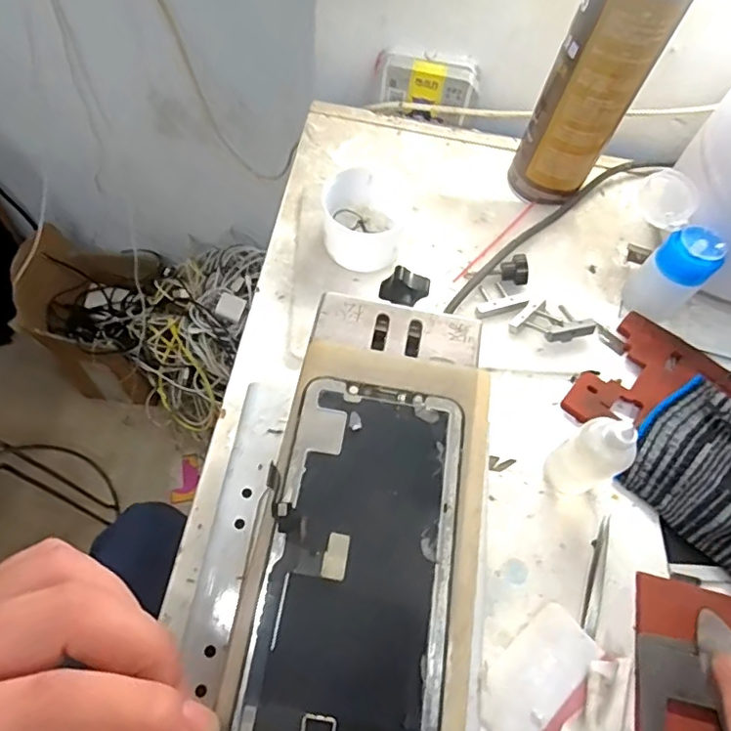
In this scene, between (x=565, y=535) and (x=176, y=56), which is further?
(x=176, y=56)

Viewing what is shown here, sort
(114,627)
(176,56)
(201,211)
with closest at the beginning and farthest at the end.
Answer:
(114,627)
(176,56)
(201,211)

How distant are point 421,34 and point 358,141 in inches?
4.11

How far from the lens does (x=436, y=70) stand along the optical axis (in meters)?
0.49

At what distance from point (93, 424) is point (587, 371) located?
3.676 feet

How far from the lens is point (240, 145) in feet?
2.69

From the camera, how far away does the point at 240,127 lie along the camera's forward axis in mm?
801

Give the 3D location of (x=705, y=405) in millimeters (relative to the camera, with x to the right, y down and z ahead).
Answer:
(242, 28, 396)

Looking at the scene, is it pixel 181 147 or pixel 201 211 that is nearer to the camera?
pixel 181 147

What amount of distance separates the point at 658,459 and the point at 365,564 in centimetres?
26.7

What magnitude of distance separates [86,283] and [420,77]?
2.878 feet

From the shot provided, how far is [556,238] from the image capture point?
471 millimetres

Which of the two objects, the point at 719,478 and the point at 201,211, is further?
the point at 201,211

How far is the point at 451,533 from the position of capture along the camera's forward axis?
8.11 inches

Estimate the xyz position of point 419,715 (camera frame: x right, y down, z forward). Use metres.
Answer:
(0.018, 0.113, 0.179)

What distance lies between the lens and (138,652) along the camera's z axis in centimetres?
16.8

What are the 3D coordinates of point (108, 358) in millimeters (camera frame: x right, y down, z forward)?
(-444, -13, 961)

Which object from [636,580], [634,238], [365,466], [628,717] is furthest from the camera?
[634,238]

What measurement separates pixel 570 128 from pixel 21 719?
1.549 ft

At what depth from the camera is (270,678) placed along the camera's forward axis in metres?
0.18

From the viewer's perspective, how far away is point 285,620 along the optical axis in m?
0.19

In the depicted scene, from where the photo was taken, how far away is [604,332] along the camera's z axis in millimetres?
440

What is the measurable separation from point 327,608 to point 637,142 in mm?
539
